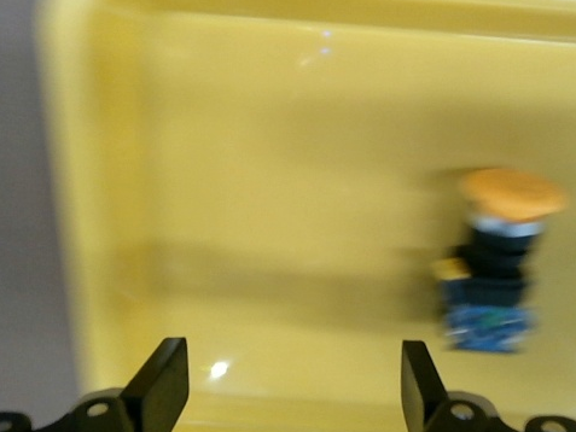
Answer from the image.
Input: Before approaching the yellow button at pixel [495, 261], how far must I move horizontally and vertically to be lined up?
[A] right by 8.0 cm, down by 2.7 cm [B] left by 8.0 cm, up by 2.7 cm [C] right by 8.0 cm, up by 2.7 cm [D] left by 8.0 cm, down by 2.7 cm
Output: [C]
Input: How far is the yellow button at pixel [495, 261] beyond where the jaws currently end, along the gripper axis?
[A] 1.8 cm [B] 3.2 cm
Output: [B]
